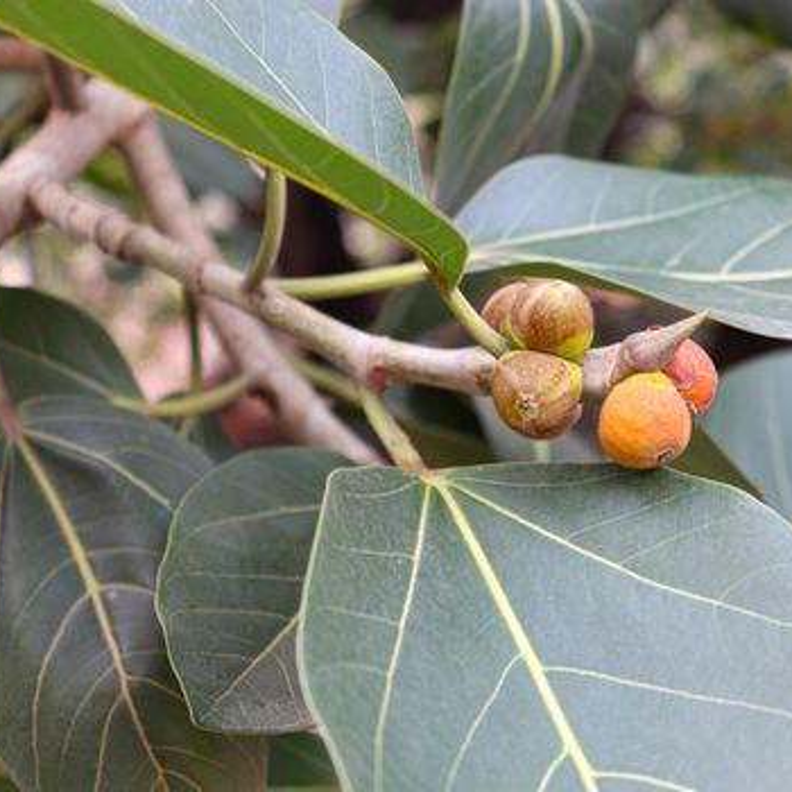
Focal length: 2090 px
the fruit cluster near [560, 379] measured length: 4 centimetres
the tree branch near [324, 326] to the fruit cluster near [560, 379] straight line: 6 centimetres
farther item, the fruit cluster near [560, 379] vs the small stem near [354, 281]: The small stem
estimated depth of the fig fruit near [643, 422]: 35 centimetres
